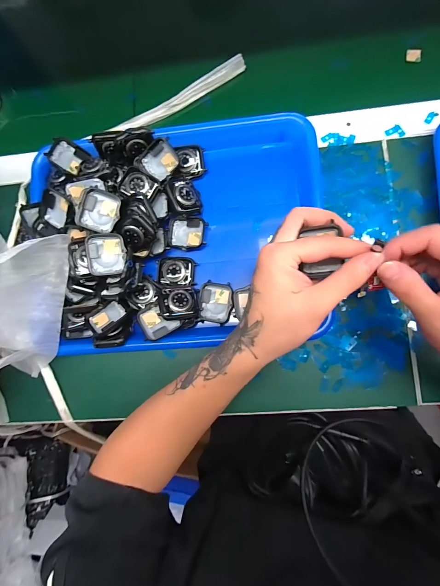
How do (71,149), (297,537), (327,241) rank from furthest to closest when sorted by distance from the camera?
(71,149) > (297,537) > (327,241)

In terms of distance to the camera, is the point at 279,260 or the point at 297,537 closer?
the point at 279,260

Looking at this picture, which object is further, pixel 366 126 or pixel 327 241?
pixel 366 126

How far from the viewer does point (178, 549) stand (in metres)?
0.26

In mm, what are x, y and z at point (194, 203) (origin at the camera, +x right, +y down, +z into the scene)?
(-29, -103, 321)

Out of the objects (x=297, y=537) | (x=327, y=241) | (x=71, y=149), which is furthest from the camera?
(x=71, y=149)

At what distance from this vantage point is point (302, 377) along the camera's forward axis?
31.0 centimetres

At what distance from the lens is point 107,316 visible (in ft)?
1.02

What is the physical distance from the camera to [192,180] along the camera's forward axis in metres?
0.33

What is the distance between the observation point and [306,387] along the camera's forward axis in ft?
1.01

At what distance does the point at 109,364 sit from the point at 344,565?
0.35 m

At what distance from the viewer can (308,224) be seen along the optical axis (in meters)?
0.24

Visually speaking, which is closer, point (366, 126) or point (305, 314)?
point (305, 314)

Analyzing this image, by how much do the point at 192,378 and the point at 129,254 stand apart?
5.64 inches

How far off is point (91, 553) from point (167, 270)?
25.8 centimetres

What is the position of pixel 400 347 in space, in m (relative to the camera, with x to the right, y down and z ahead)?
(0.194, 0.058, 0.300)

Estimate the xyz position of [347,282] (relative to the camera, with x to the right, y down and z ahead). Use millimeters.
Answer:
(94, -8, 205)

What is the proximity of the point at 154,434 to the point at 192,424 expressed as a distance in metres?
0.04

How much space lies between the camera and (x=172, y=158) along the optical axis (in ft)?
1.04

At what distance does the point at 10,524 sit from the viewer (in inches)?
28.93

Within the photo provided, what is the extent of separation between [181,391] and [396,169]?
337 mm

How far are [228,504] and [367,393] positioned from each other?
22.4cm

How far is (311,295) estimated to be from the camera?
0.685 ft
